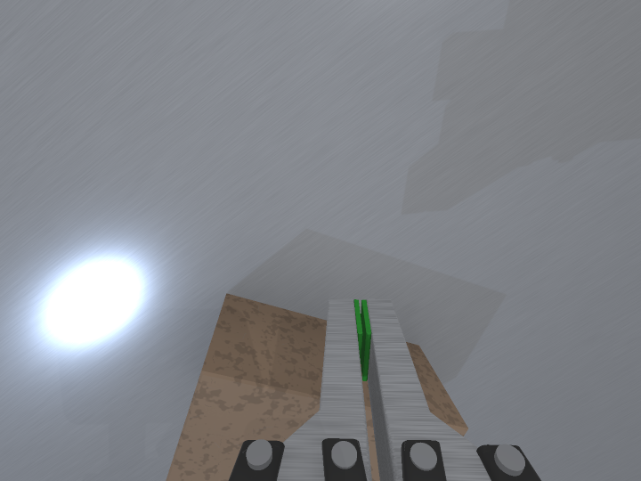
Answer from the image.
more distant: the box at [270, 388] or point [391, 241]	Point [391, 241]
more distant: point [140, 371] or point [45, 120]	Point [140, 371]
range the box at [270, 388] to point [592, 145]	17 cm
depth to point [363, 220]	15 cm
distance camera to point [592, 145]	15 cm
dist point [45, 120] to point [398, 79]	14 cm
range to point [329, 210]	15 cm
